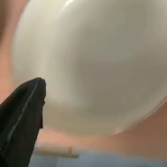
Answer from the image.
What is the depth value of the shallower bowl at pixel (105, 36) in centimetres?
Approx. 25.1 cm
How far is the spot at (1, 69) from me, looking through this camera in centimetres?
Approx. 29.5 cm
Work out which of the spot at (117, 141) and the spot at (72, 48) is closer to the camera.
The spot at (117, 141)
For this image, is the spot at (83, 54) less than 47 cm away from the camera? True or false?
True
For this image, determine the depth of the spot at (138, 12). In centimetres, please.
Approx. 24.4 cm
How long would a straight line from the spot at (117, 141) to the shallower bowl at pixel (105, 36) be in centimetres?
Approx. 9.2 cm
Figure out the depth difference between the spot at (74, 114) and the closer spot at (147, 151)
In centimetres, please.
Approx. 3.7 cm
